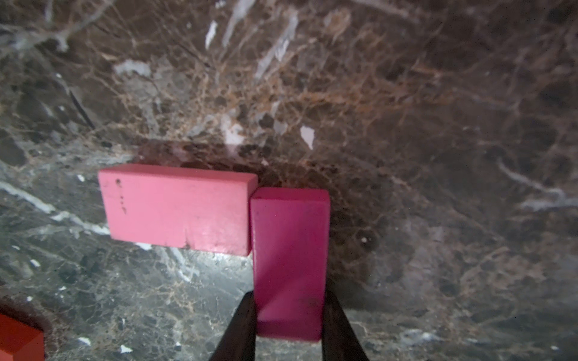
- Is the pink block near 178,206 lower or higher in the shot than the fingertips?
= higher
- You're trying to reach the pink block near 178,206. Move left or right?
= left
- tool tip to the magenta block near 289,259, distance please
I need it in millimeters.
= 30
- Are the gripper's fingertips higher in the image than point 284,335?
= yes
